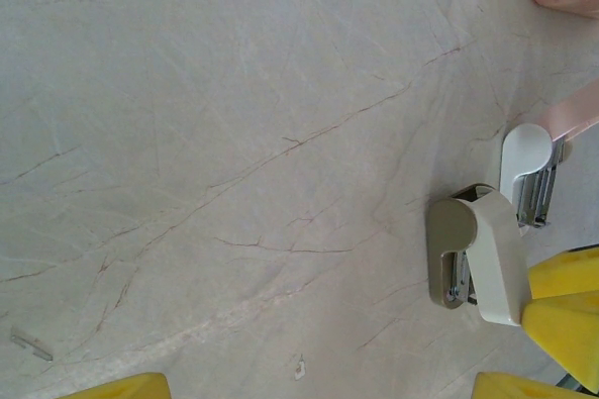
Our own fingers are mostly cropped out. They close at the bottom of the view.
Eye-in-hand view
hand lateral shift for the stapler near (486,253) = Right by 7.4 centimetres
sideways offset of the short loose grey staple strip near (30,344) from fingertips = Left by 7.9 centimetres
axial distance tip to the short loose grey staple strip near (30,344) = 1.7 centimetres
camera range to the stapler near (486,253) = 17.3 centimetres
